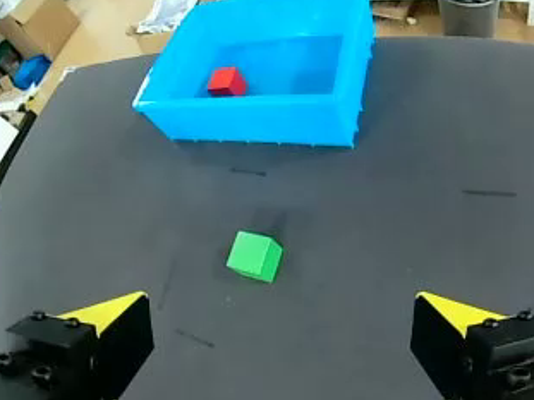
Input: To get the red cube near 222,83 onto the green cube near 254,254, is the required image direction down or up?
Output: Down.
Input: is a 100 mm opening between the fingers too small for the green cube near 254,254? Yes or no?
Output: No.
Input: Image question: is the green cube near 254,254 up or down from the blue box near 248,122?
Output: Down.
